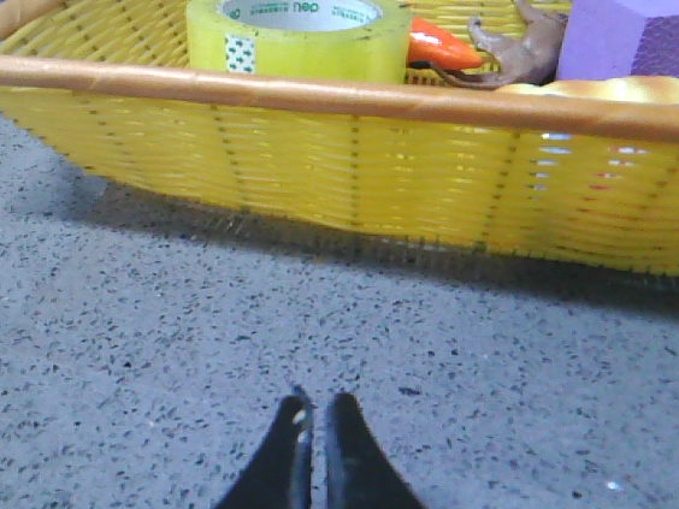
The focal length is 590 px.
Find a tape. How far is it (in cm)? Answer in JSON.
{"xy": [306, 39], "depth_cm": 25.1}
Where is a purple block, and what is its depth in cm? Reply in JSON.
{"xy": [616, 39], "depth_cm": 28.5}
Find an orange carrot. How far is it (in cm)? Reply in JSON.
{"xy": [435, 45], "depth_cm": 33.9}
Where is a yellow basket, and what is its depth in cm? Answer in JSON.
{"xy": [566, 179], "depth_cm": 17.4}
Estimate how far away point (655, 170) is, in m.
0.162
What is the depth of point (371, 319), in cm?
20.0
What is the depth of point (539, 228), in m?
0.200
